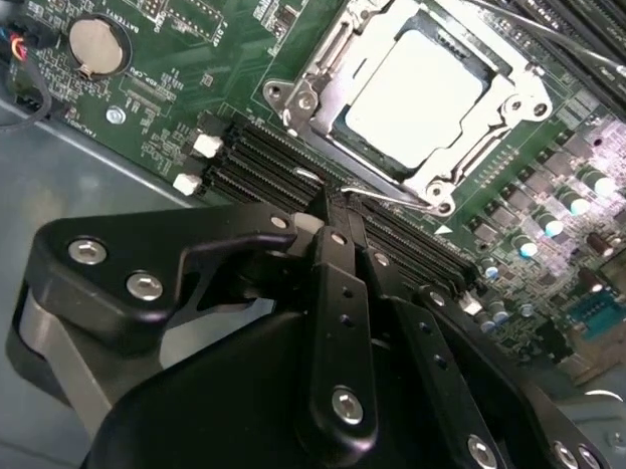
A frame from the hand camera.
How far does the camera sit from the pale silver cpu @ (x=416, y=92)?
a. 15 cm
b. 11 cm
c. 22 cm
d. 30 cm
a
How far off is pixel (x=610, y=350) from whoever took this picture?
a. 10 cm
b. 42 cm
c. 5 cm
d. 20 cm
d
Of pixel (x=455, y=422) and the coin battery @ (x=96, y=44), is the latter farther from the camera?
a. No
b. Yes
b
